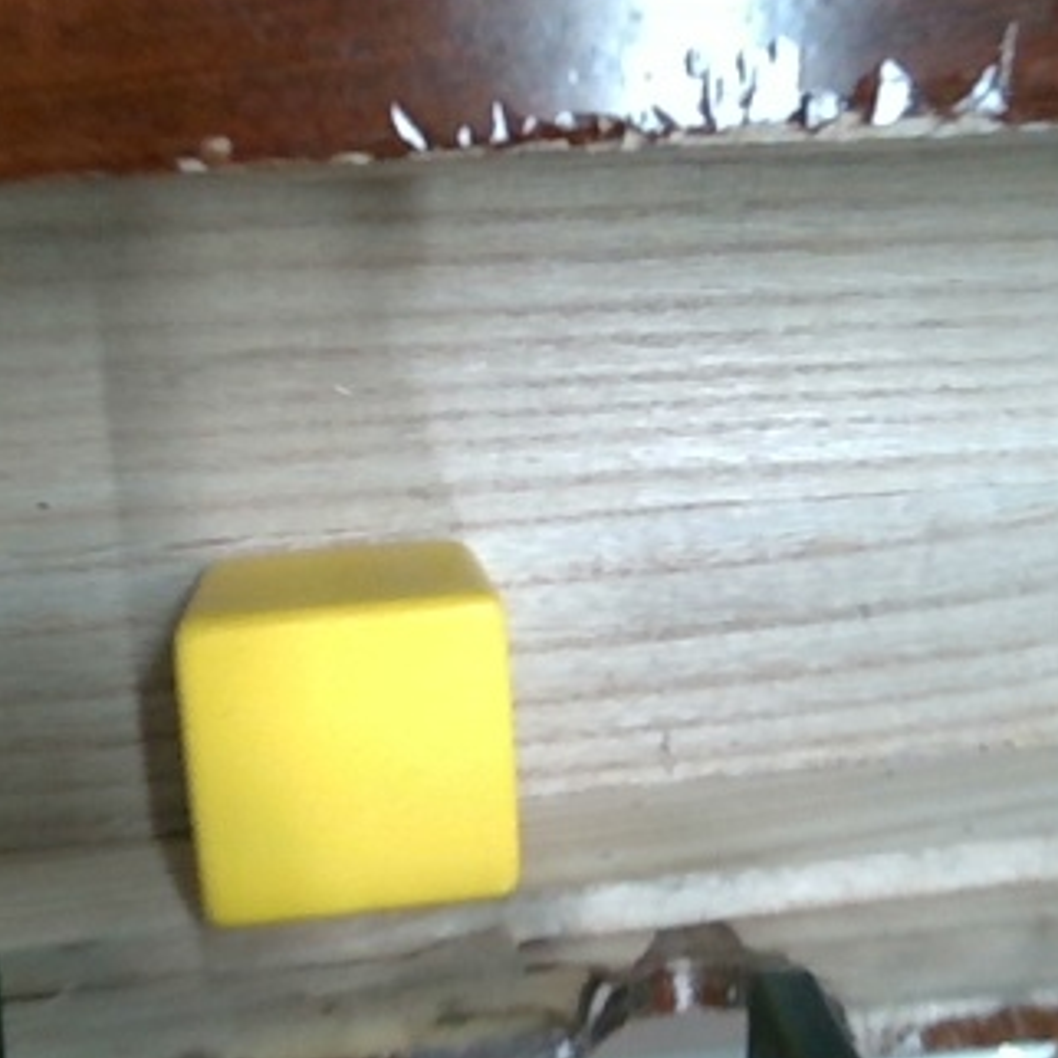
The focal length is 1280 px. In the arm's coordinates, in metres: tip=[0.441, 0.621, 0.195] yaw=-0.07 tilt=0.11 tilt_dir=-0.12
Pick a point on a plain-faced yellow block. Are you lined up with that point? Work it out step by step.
Plain-faced yellow block: at (343, 671)
Spot straight below the gripper: (376, 898)
Error right in the image ≈ -0.004 m
Error up in the image ≈ 0.036 m
Image right, in the arm's axes = (cos(yaw), sin(yaw)) = (cos(-0.07), sin(-0.07)) = (0.998, -0.070)
Image up, in the arm's axes = (-sin(yaw), cos(yaw)) = (0.070, 0.998)
Move = error right × image right + error up × image up = -0.004 × (0.998, -0.070) + 0.036 × (0.070, 0.998) = (-0.001, 0.036) m
Goal = tip + move = (0.441, 0.621) + (-0.001, 0.036) = (0.440, 0.657) m
Length of the move = √((-0.001)² + 0.036²) = 0.036 m
Lined up (within 0.02 m)? 0.036 ≥ 0.02, so no
